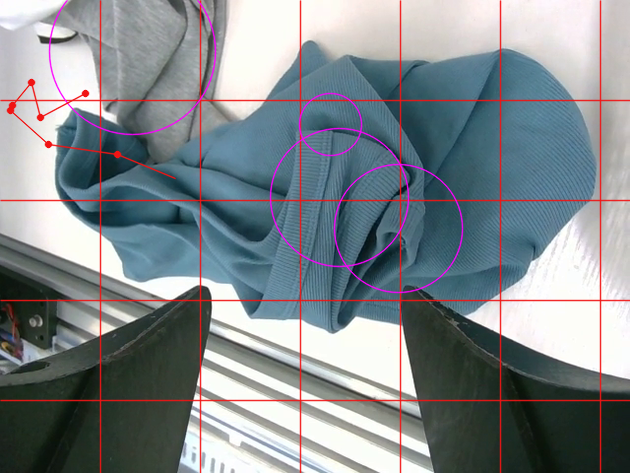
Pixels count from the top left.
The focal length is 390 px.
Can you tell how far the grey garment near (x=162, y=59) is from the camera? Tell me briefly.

Roughly 26.2cm from the viewpoint.

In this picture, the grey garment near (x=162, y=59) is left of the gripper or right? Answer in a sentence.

It's left for the grey garment near (x=162, y=59).

